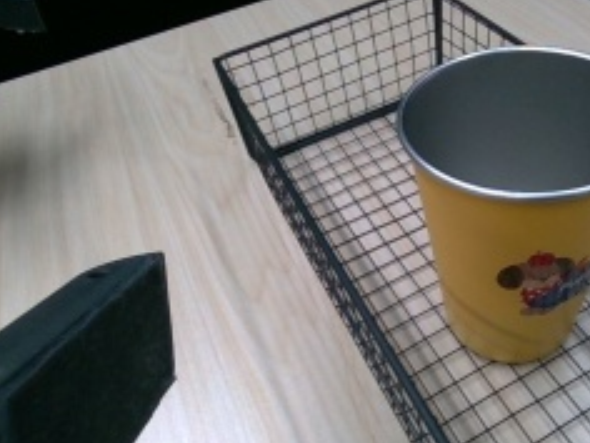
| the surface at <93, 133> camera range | 43.7 cm |
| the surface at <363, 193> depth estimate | 32.8 cm |
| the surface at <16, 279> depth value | 34.2 cm |
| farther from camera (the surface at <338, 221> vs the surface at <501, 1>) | the surface at <501, 1> |
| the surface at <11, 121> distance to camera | 47.5 cm |
